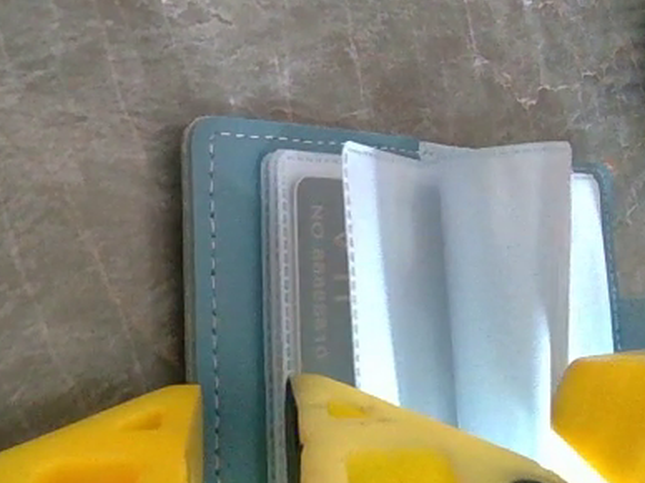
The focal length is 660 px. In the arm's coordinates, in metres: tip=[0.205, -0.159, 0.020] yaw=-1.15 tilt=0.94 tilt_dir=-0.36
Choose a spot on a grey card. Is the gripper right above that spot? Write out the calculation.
Grey card: pixel (323, 284)
Going straight down, the gripper lands at: (229, 407)
Gap right in the picture ≈ 0.019 m
Gap up in the picture ≈ 0.018 m
Picture right, in the arm's axes = (cos(yaw), sin(yaw)) = (cos(-1.15), sin(-1.15)) = (0.408, -0.913)
Picture up, in the arm's axes = (-sin(yaw), cos(yaw)) = (0.913, 0.408)
Move = gap right * picture right + gap up * picture up = 0.019 * (0.408, -0.913) + 0.018 * (0.913, 0.408) = (0.024, -0.010) m
Goal = tip + move = (0.205, -0.159) + (0.024, -0.010) = (0.229, -0.169) m
Distance to move = sqrt(0.024^2 + (-0.010)^2) = 0.026 m
Lined up (within 0.02 m)? 0.026 >= 0.02, so no
